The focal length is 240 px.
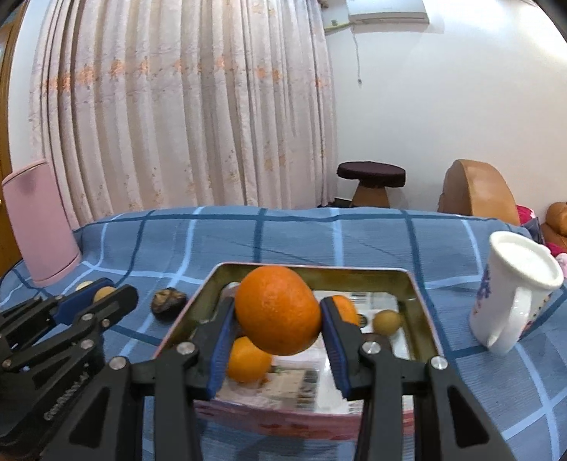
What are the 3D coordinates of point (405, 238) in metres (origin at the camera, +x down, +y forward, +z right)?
(0.008, 0.283, 0.162)

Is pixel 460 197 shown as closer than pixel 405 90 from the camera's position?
Yes

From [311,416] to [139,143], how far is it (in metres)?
1.225

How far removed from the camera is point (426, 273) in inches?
10.05

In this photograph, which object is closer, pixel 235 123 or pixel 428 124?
pixel 235 123

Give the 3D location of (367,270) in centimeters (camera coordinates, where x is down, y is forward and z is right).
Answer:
(3.9, 22.1, 8.4)

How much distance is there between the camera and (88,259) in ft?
1.133

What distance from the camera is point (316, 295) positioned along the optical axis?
0.241 meters

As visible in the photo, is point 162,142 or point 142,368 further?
point 162,142

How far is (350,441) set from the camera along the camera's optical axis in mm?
106

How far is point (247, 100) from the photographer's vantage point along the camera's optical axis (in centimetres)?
134.7

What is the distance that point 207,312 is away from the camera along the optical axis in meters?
0.212

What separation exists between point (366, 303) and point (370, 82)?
244.8 centimetres

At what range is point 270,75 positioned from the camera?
145.6 cm

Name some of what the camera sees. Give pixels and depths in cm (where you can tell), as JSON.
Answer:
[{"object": "small yellow-brown fruit", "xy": [387, 322], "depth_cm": 18.3}, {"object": "dark lumpy fruit", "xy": [169, 298], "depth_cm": 22.3}, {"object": "large orange", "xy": [278, 315], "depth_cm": 9.5}, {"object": "white mug", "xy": [514, 300]}, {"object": "metal tray", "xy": [307, 269], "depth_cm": 23.3}]

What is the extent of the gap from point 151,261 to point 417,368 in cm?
35.6

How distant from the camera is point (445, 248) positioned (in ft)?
0.861

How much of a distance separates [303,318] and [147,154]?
1193mm
